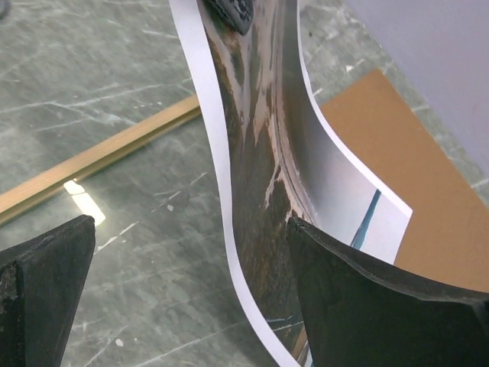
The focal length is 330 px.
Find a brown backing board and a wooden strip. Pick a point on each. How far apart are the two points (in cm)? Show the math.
Brown backing board: pixel (459, 250), depth ~ 46.5 cm
Wooden strip: pixel (3, 208), depth ~ 30.5 cm
Offset in the image plane ~ 55.4 cm
Depth offset = 46.5 - 30.5 = 16.0 cm
Total distance = sqrt(offset in the image plane**2 + depth offset**2) = sqrt(55.4**2 + 16.0**2) = 57.7 cm
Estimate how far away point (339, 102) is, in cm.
47.8
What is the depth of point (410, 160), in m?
0.486
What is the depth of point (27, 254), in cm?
9.7
